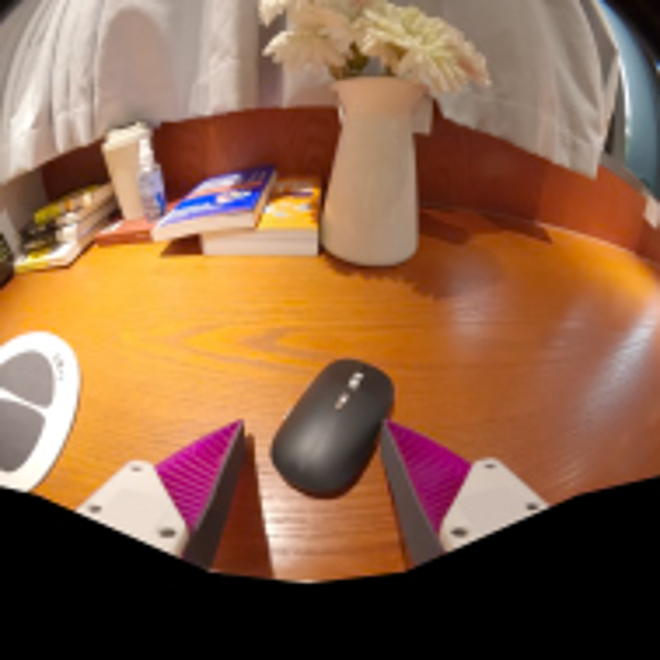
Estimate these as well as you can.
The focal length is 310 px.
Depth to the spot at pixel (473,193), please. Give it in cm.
~50.6cm.

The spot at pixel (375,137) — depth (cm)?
~27.1cm.

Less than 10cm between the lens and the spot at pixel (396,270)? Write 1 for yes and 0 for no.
0

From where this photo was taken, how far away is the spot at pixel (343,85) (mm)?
~232mm.

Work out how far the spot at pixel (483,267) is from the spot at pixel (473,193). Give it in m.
~0.230m.

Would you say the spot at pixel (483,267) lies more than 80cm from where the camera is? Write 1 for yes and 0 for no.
0

